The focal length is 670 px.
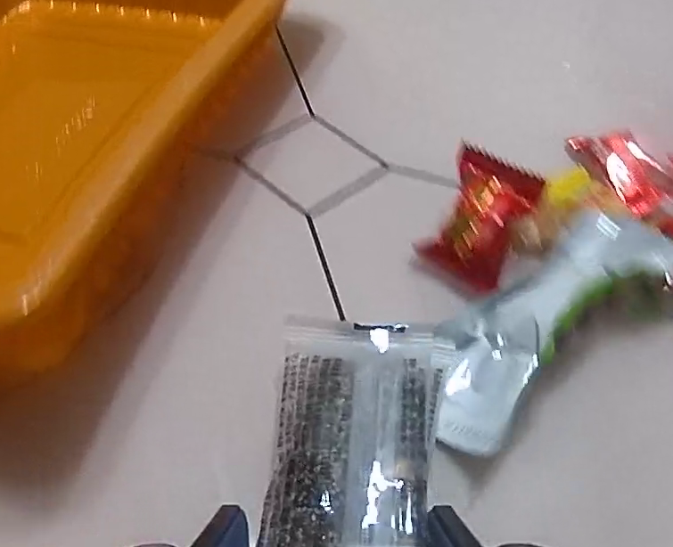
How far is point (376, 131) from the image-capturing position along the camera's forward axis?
0.288 meters

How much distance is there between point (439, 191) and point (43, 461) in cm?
17.9

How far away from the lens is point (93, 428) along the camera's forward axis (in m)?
0.185

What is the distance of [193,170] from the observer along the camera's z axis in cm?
26.2

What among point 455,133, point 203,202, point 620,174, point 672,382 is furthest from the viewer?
point 455,133

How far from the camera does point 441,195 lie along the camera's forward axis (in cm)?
26.5

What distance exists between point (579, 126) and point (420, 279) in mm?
143

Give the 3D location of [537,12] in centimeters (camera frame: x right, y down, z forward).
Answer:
(12.9, -17.3, 39.6)

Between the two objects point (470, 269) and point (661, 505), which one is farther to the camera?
point (470, 269)

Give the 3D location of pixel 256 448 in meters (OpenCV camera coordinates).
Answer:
(-0.023, 0.050, 0.187)

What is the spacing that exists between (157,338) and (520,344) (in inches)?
4.44

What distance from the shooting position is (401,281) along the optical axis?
0.764 feet

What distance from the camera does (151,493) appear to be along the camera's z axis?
174 mm

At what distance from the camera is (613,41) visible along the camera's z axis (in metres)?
0.386

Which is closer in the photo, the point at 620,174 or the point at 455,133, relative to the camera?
the point at 620,174

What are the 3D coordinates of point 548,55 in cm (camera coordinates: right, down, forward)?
(12.1, -12.9, 35.8)

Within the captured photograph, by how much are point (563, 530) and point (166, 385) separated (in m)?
0.128

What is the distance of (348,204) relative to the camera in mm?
256

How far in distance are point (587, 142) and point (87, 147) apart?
21.9 centimetres

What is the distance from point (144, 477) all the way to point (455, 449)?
0.092 m

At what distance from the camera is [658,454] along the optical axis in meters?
0.196

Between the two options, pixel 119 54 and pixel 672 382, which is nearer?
pixel 672 382

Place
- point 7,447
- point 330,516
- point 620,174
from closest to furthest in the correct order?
1. point 330,516
2. point 7,447
3. point 620,174
